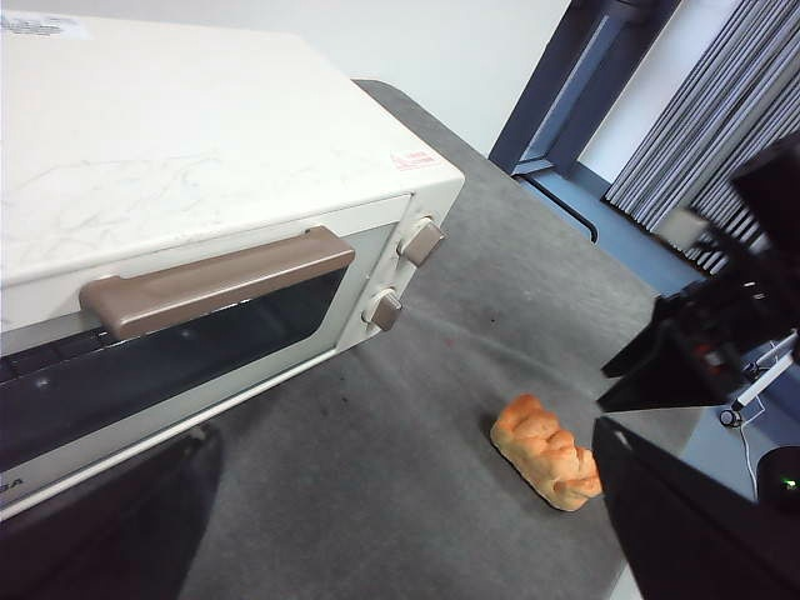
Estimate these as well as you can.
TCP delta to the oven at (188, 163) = left 11.0 cm, up 3.6 cm, forward 18.2 cm
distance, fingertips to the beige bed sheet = not in the image
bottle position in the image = not in view
